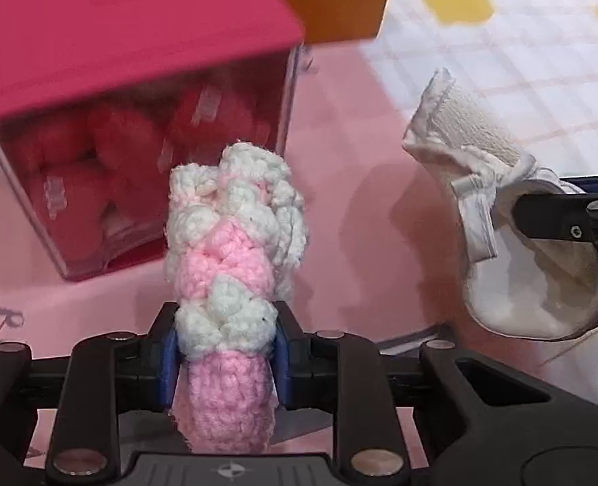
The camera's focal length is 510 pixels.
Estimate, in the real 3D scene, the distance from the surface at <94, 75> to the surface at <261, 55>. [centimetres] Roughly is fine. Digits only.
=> 6
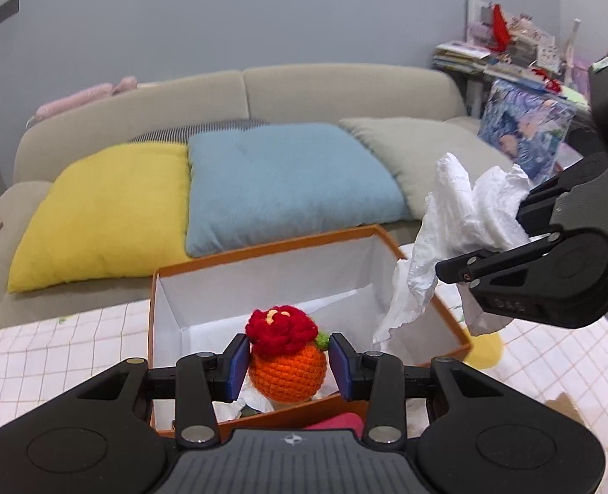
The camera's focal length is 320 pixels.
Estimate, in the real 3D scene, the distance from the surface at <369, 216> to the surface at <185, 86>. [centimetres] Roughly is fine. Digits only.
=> 83
